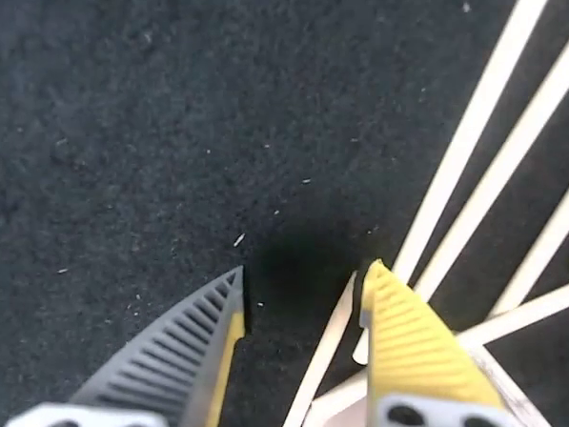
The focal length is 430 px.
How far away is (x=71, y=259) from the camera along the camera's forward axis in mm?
127

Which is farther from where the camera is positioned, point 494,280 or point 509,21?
point 494,280

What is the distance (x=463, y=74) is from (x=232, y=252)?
0.08m

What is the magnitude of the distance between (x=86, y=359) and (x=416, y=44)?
0.14 meters

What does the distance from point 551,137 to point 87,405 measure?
5.17 inches

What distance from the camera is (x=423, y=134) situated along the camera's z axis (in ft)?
0.39

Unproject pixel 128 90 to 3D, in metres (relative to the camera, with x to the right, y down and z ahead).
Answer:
(-0.040, -0.031, 0.109)

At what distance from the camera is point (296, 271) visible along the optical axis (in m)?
0.13

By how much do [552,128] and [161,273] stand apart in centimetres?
11.9

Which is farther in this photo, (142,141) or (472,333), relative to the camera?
(472,333)

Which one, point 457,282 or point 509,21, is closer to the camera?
point 509,21

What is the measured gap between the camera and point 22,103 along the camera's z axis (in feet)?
0.36

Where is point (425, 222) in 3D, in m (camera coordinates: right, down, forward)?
(0.042, 0.003, 0.131)

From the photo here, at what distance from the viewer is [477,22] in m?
0.11

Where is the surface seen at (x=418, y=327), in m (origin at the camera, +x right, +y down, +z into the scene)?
(0.031, 0.026, 0.100)

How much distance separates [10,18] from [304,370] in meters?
0.13

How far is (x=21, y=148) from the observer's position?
0.11m

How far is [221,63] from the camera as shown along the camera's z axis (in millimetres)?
108

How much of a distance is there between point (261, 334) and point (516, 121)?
0.10 m

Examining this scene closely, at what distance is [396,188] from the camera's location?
0.12 metres

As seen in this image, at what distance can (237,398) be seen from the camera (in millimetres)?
152
